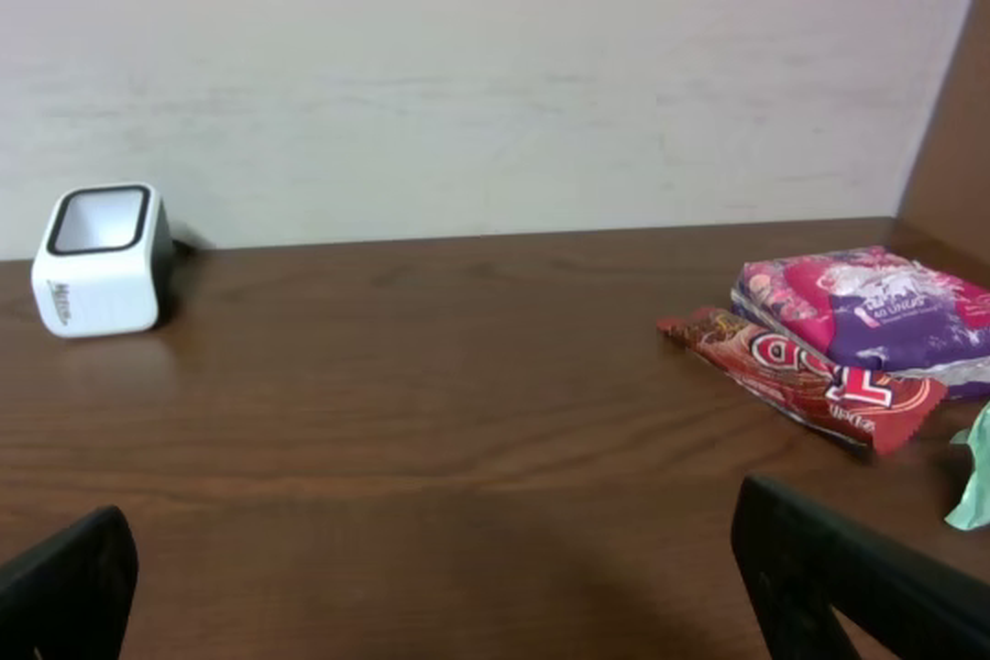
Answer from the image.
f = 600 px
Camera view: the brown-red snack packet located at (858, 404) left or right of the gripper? right
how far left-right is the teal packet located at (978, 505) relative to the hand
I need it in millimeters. right by 271
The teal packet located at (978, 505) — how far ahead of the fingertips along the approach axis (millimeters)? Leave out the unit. 155
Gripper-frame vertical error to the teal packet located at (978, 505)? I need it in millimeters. down by 126
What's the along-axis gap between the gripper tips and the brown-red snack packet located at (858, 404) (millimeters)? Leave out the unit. 198
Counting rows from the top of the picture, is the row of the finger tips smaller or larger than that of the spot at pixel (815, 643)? smaller
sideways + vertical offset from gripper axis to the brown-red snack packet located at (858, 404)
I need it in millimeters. right by 234 / down by 96
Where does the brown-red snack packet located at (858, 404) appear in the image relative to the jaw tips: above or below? above
